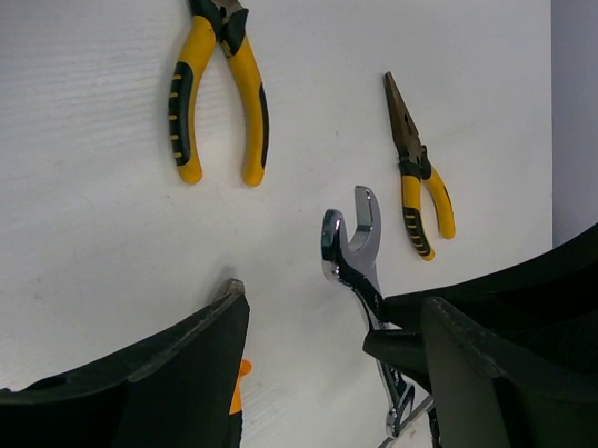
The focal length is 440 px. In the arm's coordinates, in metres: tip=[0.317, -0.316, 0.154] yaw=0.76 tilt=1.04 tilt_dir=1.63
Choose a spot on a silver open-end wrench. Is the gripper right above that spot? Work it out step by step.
Silver open-end wrench: at (347, 259)
Where the gripper would land: (166, 259)
Offset right in the picture ≈ 0.012 m
Offset up in the picture ≈ 0.013 m
Picture right, in the arm's axes = (cos(yaw), sin(yaw)) = (cos(0.76), sin(0.76)) = (0.725, 0.689)
Picture up, in the arm's axes = (-sin(yaw), cos(yaw)) = (-0.689, 0.725)
Move = offset right * picture right + offset up * picture up = 0.012 * (0.725, 0.689) + 0.013 * (-0.689, 0.725) = (0.000, 0.018) m
Goal = tip + move = (0.317, -0.316) + (0.000, 0.018) = (0.317, -0.298) m
Length of the move = sqrt(0.000^2 + 0.018^2) = 0.018 m
Lined up (within 0.02 m)? 0.018 < 0.02, so yes
